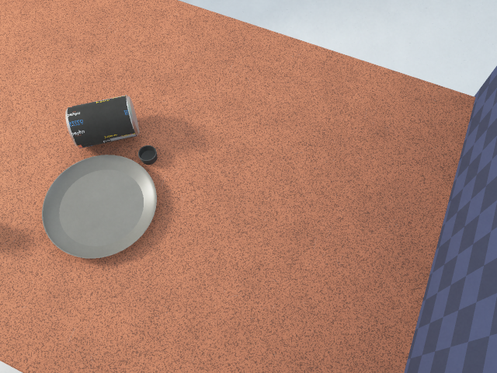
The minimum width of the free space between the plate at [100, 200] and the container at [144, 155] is 0.9 cm.
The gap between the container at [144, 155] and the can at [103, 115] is 2.3 cm.
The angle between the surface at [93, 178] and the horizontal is 0 degrees.
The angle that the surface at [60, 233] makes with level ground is 22 degrees.
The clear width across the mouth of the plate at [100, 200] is 18.7 cm.
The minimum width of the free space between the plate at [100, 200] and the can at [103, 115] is 2.0 cm.
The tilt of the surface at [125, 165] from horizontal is 25 degrees.
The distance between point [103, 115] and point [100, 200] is 14.6 cm.
